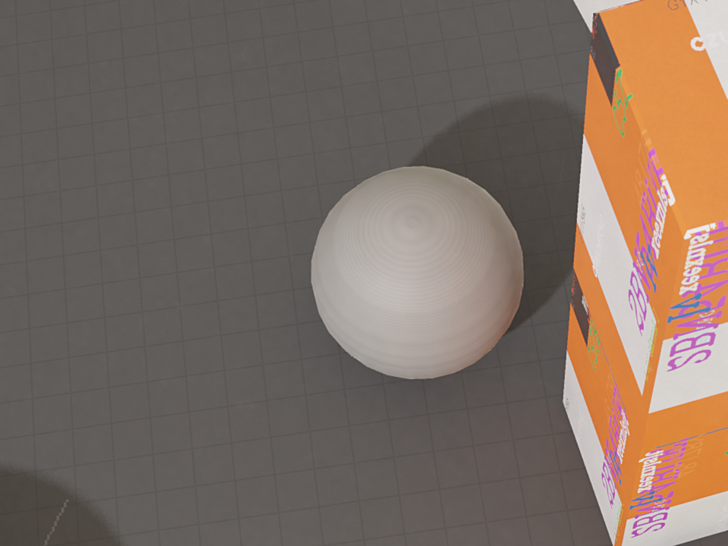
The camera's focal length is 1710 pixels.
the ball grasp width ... 2.2 in
